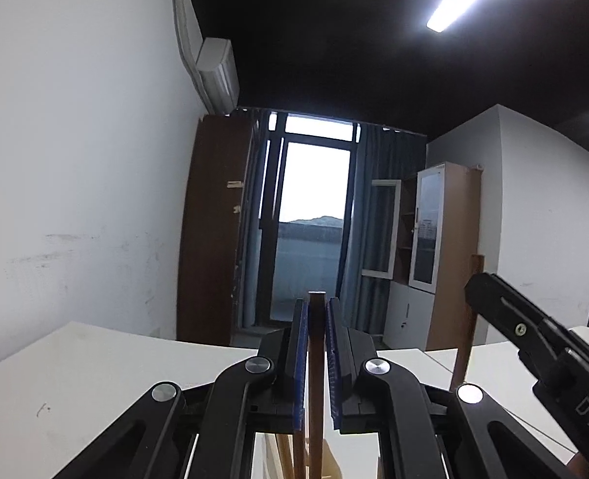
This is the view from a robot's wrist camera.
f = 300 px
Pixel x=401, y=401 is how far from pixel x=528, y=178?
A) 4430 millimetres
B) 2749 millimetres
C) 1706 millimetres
B

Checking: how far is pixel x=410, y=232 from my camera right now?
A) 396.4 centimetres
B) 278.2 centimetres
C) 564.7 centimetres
B

